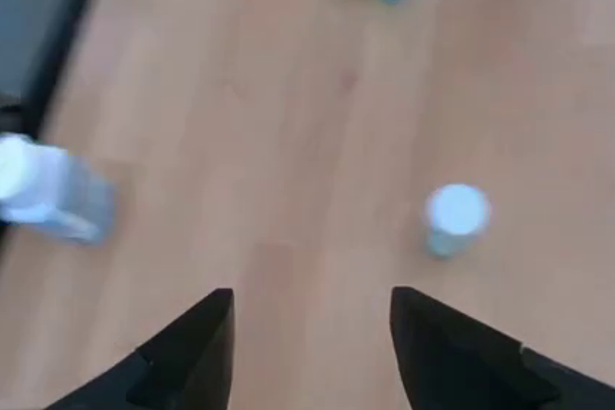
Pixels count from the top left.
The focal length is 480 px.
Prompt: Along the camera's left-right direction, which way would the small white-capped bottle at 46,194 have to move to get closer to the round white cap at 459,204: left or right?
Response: Right.

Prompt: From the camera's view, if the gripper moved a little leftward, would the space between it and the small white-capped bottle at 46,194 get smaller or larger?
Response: Smaller.

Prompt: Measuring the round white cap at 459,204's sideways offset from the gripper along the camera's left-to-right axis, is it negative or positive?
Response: Positive.

